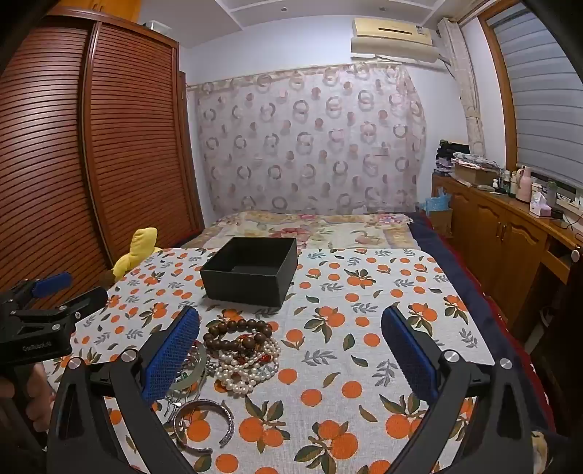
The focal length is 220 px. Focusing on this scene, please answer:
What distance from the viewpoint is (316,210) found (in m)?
2.26

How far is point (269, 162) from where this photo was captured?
6.972 ft

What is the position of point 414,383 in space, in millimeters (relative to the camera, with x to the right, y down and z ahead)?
(48, 53, 65)

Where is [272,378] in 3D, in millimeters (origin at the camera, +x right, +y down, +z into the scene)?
(-19, 143, 213)

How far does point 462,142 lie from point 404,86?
812 mm

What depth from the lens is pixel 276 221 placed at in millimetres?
1532

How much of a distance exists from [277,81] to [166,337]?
7.730 feet

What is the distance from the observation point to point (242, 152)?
211.5 centimetres

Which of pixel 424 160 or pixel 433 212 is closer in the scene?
pixel 433 212

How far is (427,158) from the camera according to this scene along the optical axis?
1829 mm

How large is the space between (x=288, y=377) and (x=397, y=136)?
221.3 centimetres

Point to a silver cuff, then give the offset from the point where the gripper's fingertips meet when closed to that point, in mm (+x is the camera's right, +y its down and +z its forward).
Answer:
[204, 425], offset (-86, 140, 27)

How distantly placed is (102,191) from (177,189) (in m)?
0.58

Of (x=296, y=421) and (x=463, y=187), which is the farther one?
(x=463, y=187)

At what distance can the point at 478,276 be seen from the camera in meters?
1.18

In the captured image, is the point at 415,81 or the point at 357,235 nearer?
the point at 357,235

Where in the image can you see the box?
[251,270]

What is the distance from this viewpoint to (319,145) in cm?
198.6

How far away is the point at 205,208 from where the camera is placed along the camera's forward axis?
2370 millimetres
